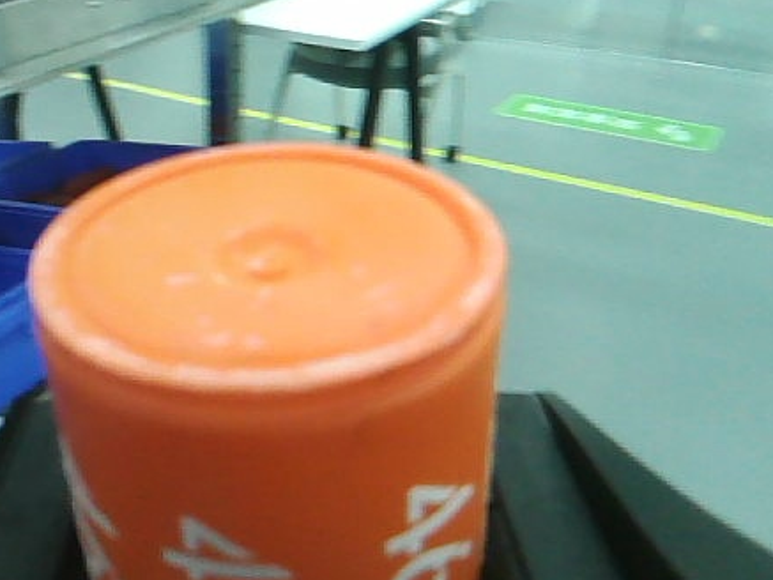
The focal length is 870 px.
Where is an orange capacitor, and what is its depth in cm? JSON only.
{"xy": [273, 351], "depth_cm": 7.2}
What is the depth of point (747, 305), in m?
2.72
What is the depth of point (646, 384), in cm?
237.8
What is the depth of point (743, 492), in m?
2.18
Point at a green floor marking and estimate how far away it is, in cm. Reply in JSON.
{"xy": [609, 122], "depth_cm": 420.7}
